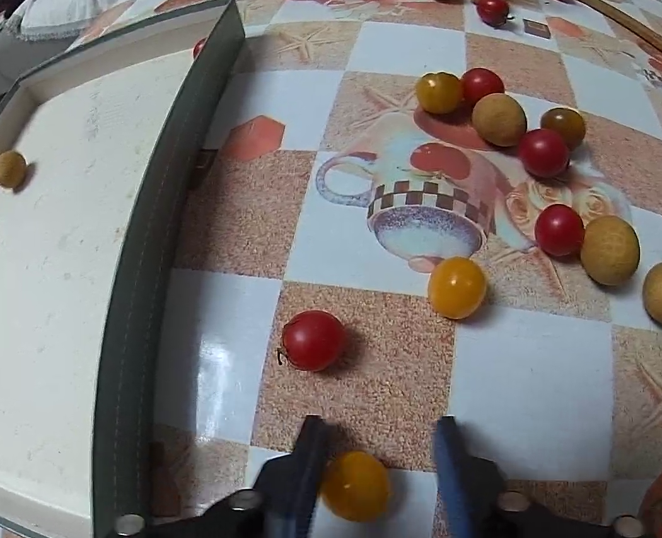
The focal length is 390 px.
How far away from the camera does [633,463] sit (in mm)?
99

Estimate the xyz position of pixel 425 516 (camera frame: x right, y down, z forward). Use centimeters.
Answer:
(2.9, 8.0, 10.5)

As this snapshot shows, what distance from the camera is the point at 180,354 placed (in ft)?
0.458

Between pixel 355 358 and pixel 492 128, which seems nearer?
pixel 355 358

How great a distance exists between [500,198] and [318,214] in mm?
77

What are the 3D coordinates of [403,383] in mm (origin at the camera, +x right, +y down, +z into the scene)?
(24, 38, 126)

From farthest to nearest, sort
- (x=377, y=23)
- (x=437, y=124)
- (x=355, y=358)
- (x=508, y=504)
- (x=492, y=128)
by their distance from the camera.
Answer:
1. (x=377, y=23)
2. (x=437, y=124)
3. (x=492, y=128)
4. (x=355, y=358)
5. (x=508, y=504)

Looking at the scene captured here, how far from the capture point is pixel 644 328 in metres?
0.121

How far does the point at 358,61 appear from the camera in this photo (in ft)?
0.662

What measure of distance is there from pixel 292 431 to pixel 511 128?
15.1 centimetres

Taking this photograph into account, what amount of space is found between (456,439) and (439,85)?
14.9 centimetres

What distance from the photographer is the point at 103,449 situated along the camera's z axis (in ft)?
0.315

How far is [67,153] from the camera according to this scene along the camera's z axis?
0.199 m

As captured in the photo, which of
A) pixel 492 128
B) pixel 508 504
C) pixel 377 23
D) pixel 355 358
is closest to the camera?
pixel 508 504

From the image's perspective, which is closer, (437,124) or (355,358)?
(355,358)

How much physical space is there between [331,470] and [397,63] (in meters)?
0.204

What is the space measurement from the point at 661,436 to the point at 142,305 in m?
0.207

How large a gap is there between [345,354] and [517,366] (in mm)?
62

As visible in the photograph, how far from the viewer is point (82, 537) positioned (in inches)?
4.09

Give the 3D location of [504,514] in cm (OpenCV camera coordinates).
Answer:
(3.5, 5.0, 6.2)

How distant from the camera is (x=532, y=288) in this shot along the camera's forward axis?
0.441 feet

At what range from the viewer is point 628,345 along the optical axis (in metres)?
0.119

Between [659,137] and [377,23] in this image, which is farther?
[377,23]
